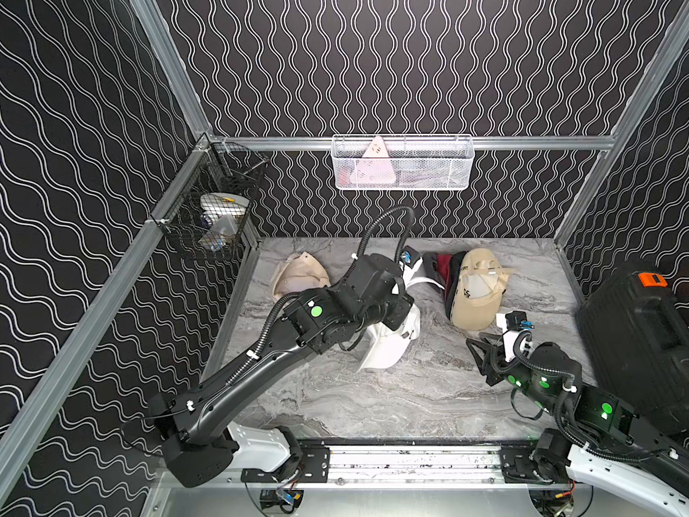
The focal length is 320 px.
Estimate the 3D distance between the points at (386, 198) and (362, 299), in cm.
74.6
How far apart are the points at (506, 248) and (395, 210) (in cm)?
87.9
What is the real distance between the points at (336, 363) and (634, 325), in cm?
76.3
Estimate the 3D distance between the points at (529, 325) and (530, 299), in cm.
53.9
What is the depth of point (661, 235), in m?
1.164
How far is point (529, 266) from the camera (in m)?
1.172
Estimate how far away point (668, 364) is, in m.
0.665
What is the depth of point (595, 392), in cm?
52.4
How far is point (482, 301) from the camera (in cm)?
101.3
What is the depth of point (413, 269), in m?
0.579
